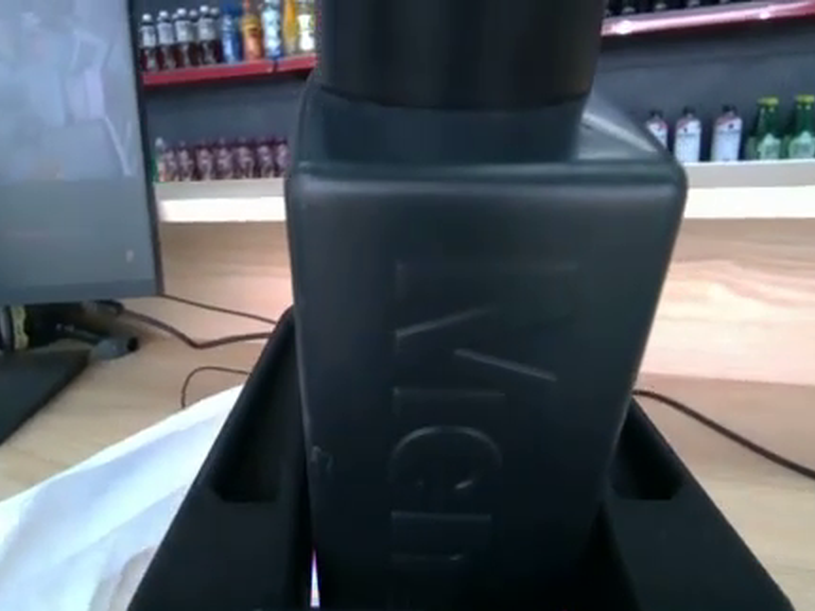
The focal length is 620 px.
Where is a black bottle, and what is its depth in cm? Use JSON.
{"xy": [485, 214], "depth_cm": 5.5}
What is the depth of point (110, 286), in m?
0.53
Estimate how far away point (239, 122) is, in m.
2.12
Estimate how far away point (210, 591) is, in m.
0.07
